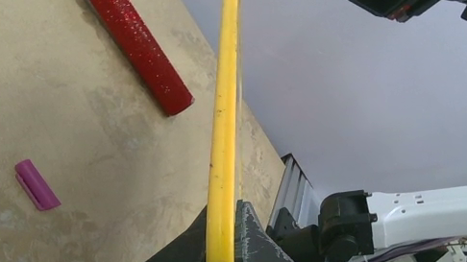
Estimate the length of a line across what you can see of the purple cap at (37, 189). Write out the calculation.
Physical size: about 4.1 cm
Endpoints: (18, 162), (51, 208)
Apparent size = sqrt((51 - 18)^2 + (208 - 162)^2) = 57 px
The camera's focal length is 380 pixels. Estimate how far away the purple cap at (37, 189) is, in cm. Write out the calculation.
Distance from the camera = focal length * physical size / apparent size = 380 * 4.1 / 57 = 27.3 cm
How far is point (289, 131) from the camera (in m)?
0.792
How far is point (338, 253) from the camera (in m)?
0.497
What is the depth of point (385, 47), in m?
0.689
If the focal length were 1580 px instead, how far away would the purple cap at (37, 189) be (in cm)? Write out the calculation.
Distance from the camera = focal length * physical size / apparent size = 1580 * 4.1 / 57 = 113.6 cm
